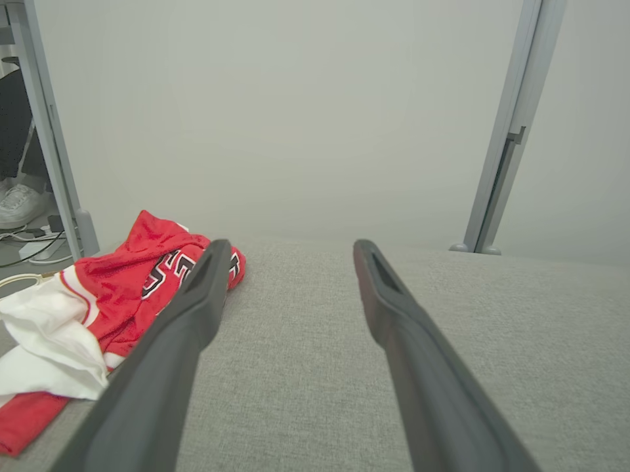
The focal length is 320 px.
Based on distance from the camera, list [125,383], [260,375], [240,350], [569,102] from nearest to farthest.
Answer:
[125,383] < [260,375] < [240,350] < [569,102]

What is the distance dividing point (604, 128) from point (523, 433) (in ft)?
2.129

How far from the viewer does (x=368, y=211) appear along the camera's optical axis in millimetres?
723

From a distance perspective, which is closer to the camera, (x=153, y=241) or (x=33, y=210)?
(x=153, y=241)

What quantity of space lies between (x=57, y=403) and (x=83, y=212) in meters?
0.767

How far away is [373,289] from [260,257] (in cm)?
33.3

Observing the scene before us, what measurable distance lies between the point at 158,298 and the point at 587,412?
33.8 cm

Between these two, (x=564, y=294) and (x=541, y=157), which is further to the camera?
(x=541, y=157)

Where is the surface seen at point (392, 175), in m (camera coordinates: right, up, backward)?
(0.163, 0.128, -0.680)

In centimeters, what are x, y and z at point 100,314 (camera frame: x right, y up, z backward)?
(-18.3, -6.7, -26.5)

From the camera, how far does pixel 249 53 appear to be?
0.607m

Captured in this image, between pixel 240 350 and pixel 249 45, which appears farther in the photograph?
pixel 249 45

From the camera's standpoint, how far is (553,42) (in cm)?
54.6

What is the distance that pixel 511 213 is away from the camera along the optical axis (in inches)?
27.07

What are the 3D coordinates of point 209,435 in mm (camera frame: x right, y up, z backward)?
(-66, -126, -200)

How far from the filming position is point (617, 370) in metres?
0.252

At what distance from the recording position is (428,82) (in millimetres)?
596

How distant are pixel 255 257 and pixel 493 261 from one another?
0.997 feet

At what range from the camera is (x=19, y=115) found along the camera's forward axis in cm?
123.0

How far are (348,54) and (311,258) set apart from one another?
418 mm

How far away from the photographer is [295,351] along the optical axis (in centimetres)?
26.1

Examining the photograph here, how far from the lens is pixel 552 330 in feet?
0.961

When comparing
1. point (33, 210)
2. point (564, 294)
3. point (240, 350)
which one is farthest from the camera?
point (33, 210)
